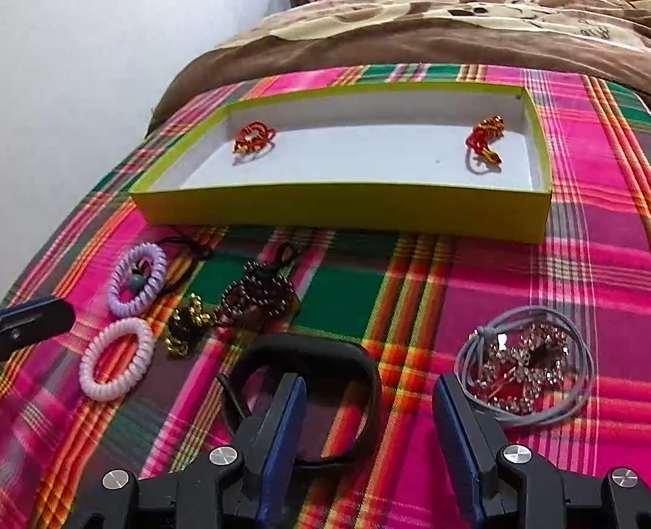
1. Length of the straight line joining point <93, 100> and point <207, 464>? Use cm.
~166.6 cm.
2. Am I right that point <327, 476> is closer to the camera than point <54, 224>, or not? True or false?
True.
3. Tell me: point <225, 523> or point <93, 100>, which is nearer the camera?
Point <225, 523>.
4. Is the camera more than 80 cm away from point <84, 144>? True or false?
True.
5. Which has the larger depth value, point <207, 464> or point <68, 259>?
Point <68, 259>.
